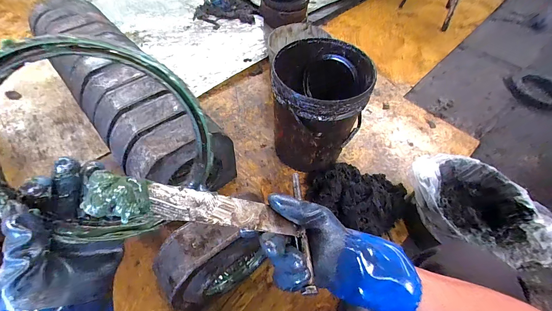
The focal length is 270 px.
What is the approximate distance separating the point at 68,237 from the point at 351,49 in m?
0.815

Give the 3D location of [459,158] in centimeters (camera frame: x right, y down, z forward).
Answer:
(59.5, 0.9, 86.5)

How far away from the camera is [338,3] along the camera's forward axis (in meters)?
1.612

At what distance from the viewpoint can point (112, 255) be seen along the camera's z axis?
29.9 cm

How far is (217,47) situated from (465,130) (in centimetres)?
126.4

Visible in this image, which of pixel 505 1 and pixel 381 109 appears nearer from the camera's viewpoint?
pixel 381 109

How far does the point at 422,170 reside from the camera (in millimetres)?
794

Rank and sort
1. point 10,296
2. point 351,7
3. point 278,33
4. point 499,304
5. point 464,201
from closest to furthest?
1. point 10,296
2. point 499,304
3. point 464,201
4. point 278,33
5. point 351,7

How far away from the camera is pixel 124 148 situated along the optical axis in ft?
2.293

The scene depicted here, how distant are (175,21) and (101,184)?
5.167 ft

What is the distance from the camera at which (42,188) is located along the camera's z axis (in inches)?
9.56

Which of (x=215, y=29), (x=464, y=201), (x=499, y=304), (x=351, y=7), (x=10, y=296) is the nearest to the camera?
(x=10, y=296)

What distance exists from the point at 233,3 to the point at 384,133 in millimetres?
1162

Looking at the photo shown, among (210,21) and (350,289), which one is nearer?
(350,289)

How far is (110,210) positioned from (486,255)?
83.8 centimetres

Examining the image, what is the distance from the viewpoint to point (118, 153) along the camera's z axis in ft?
2.351

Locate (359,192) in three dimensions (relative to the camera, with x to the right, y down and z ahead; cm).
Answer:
(27.1, 12.0, 86.0)

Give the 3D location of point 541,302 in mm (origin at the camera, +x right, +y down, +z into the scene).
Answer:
(820, 452, 821)

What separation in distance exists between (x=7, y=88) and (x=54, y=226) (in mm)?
1349

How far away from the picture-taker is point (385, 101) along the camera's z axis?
1.260 meters

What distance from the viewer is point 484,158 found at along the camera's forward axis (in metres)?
1.091

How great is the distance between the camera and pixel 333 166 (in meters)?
0.940
